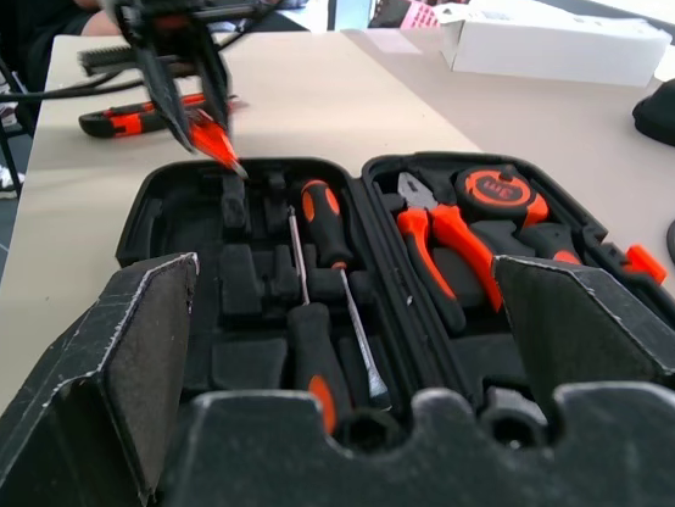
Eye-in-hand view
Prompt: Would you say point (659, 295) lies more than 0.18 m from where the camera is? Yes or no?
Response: yes

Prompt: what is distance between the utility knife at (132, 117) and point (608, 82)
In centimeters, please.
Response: About 59.6 cm.

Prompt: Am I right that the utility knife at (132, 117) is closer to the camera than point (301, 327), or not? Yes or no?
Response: no

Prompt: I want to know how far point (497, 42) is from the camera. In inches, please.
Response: Maybe 24.0 in.

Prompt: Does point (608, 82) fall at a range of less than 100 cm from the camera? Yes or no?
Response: yes

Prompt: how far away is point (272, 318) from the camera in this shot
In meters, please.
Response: It's about 0.247 m away.

